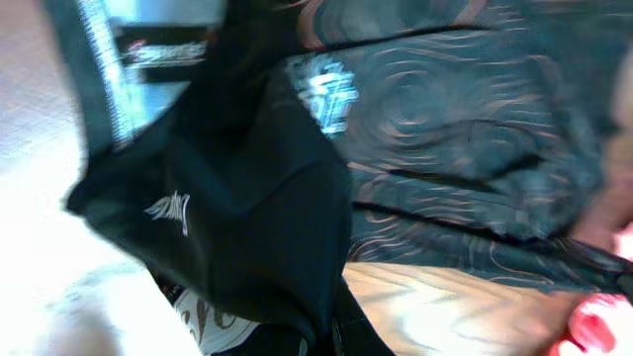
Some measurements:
### 4 cm of clearance, enough for the black care label? Write 1 for yes and 0 for no.
1

### From the camera, how far is the black care label in centimeters?
17.1 cm.

